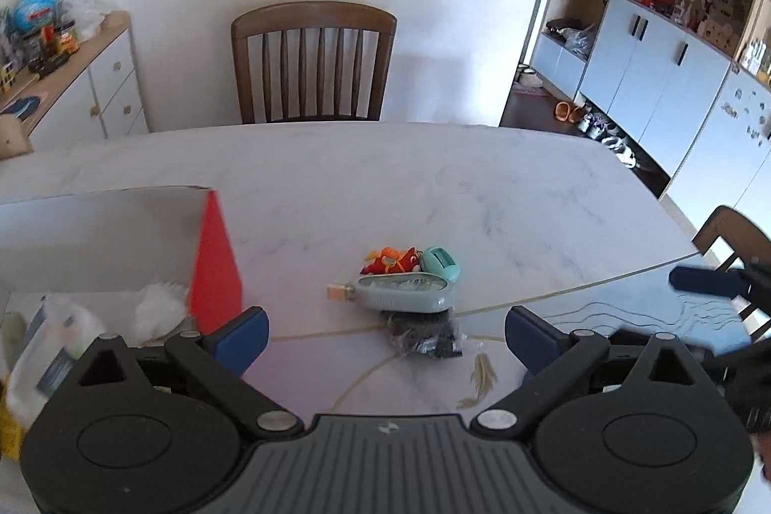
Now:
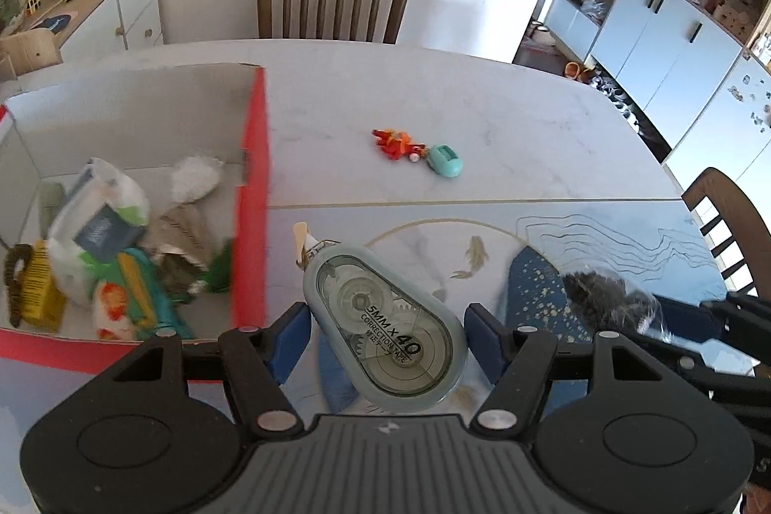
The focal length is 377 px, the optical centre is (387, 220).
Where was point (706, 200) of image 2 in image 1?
[719, 239]
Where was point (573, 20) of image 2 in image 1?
[559, 59]
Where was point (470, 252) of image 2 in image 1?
[476, 375]
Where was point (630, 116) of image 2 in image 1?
[625, 149]
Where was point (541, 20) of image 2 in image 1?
[526, 62]
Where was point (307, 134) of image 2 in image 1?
[284, 245]
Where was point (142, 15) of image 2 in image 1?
[118, 92]
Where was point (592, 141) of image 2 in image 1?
[601, 207]
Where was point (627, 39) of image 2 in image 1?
[615, 71]
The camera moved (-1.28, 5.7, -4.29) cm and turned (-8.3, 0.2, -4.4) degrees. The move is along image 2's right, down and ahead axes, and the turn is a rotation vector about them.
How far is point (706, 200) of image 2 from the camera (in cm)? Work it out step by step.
Same point in image 1: (719, 239)
Lens distortion: too large to triangulate
Estimated depth ≈ 65.5 cm
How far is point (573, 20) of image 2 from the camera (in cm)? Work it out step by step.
Same point in image 1: (559, 59)
Lens distortion: too large to triangulate
Estimated depth ≈ 233.0 cm
